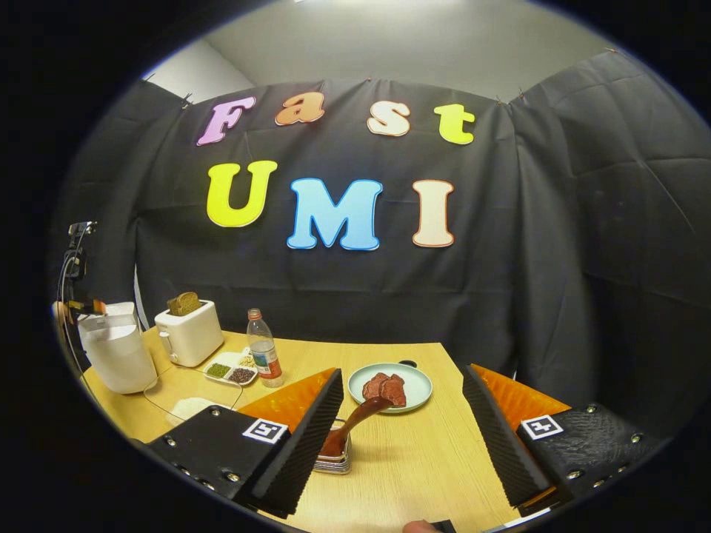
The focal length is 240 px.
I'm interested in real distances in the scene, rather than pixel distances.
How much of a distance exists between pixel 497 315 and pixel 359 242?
61.2cm

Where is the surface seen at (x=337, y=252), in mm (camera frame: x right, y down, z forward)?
(-67, -60, 877)

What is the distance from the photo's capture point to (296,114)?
82.8 cm

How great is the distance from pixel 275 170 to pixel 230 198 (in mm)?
231

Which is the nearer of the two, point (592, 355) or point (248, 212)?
point (592, 355)

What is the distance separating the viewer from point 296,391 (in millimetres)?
112

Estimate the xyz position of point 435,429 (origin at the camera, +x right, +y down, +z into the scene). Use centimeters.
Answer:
(13.2, 35.6, 33.6)

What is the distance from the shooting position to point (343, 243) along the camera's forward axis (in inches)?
34.39

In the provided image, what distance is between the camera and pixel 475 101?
0.77 metres

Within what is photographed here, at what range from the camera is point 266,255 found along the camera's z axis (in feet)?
2.96

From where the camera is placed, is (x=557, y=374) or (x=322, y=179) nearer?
(x=557, y=374)

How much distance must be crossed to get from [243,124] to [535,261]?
4.575 ft

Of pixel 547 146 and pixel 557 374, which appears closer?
pixel 557 374

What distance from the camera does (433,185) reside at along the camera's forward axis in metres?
0.83

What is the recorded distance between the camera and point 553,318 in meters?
0.57

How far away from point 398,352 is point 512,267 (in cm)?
56.7

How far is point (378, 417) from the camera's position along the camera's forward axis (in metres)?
0.39

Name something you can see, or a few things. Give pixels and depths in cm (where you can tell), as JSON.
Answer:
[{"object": "toaster", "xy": [188, 332]}, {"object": "bottle", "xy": [262, 356], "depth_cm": 48.1}, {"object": "divided dish", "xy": [231, 370], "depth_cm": 53.0}, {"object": "chopstick holder", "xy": [335, 463]}, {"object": "rice cooker", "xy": [116, 354]}, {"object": "wooden spoon", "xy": [372, 407], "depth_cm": 24.5}]
